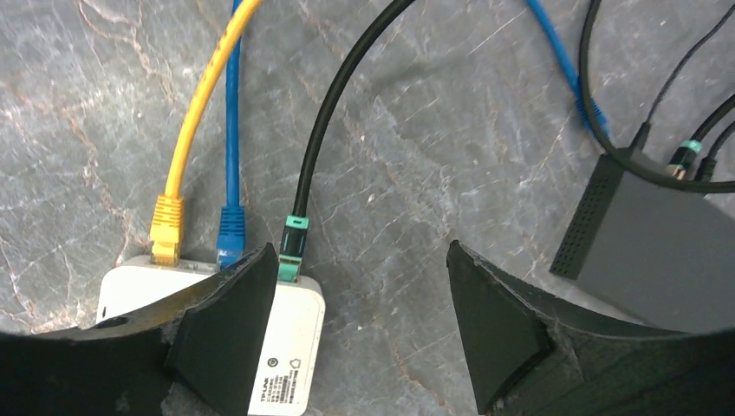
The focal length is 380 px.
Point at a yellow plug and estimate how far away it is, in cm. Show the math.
Position in the image: (166, 236)
Opposite edges: (166, 197), (166, 265)
Apparent size = 265 - 197 = 68 px
True size: about 3.4 cm
Distance = focal length * true size / apparent size = 380 * 3.4 / 68 = 19.0 cm
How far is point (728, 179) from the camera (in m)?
0.311
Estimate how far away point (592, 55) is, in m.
0.264
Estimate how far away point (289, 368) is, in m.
0.196
